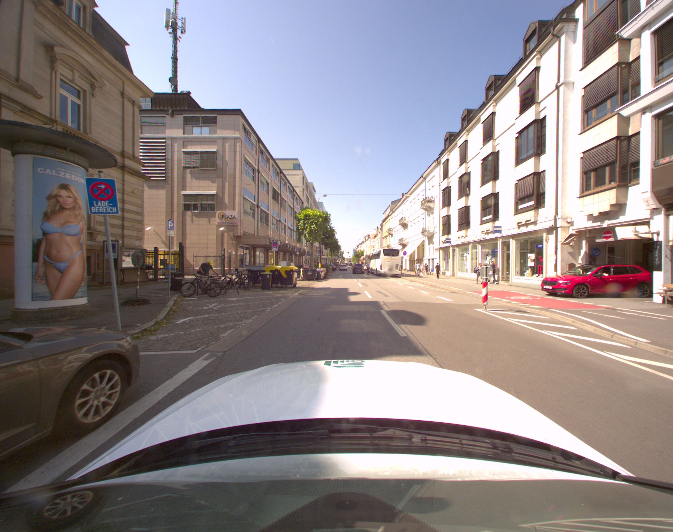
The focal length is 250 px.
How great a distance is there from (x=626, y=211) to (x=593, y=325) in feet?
29.9

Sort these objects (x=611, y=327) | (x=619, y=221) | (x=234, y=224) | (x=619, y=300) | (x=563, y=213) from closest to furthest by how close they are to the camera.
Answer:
1. (x=611, y=327)
2. (x=619, y=300)
3. (x=619, y=221)
4. (x=563, y=213)
5. (x=234, y=224)

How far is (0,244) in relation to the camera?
325 inches

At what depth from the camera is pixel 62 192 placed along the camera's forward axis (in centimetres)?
622

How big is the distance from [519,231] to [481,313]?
40.9 ft

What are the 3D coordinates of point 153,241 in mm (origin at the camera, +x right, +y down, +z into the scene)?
(-19591, -2360, 26281)

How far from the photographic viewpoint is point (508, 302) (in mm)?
10633

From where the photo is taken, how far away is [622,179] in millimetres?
11441

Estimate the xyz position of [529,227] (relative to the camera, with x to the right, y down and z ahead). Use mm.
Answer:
(12315, -2394, 16475)

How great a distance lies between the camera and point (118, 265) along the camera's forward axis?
44.9 ft

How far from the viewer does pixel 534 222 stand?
15981mm

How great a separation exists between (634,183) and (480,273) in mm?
9952

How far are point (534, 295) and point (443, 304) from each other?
6.43 meters

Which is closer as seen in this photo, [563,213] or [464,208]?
[563,213]

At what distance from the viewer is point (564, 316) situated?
7471mm

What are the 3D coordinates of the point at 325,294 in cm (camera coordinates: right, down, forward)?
(-76, 150, 1257)

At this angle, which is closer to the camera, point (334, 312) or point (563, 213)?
point (334, 312)

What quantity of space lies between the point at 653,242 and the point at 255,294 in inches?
682

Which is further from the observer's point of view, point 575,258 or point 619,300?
point 575,258

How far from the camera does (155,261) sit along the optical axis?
2552cm

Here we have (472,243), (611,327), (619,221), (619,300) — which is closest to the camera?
(611,327)

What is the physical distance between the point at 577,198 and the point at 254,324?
17.5 meters

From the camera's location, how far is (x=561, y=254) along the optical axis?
14.1 meters
